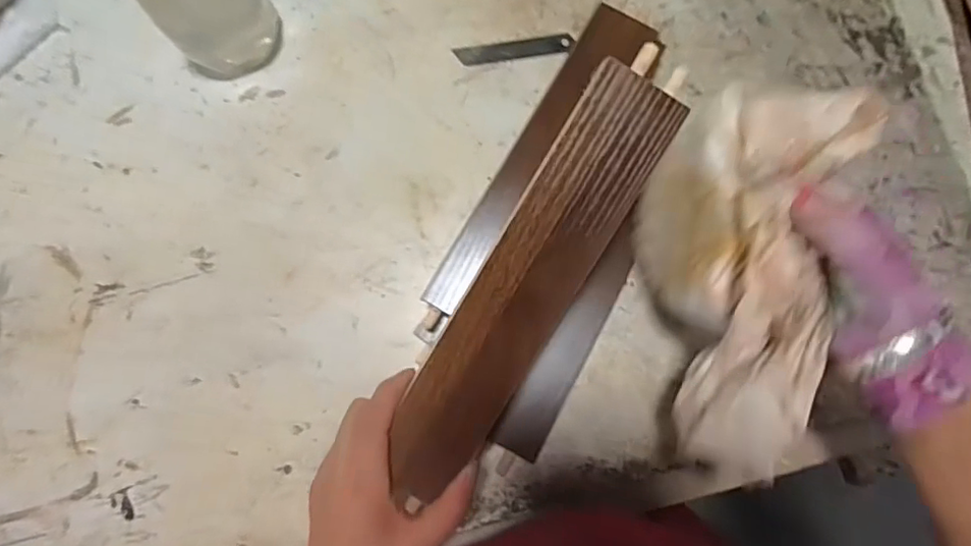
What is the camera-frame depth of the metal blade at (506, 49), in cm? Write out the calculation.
Opposite edges: (457, 58), (575, 41)
Actual span across the view ≈ 9.7 cm
Span in the image = √((575 − 457)² + (58 − 41)²) = 119 px
Focal length ≈ 590 px
Depth = focal length × actual span / span in the image = 590 × 9.7 / 119 = 48.1 cm
